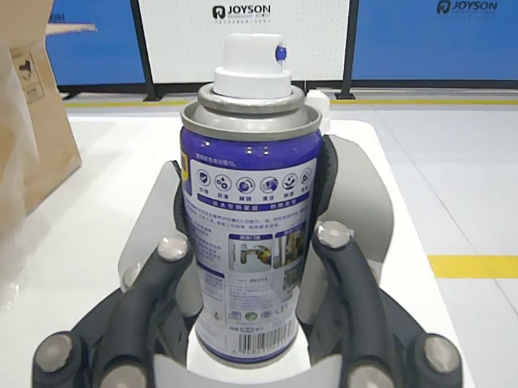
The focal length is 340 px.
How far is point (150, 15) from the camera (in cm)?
234.3
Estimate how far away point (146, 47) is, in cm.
245.5
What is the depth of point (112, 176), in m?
0.42
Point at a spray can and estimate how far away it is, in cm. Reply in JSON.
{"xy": [249, 134], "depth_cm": 9.6}
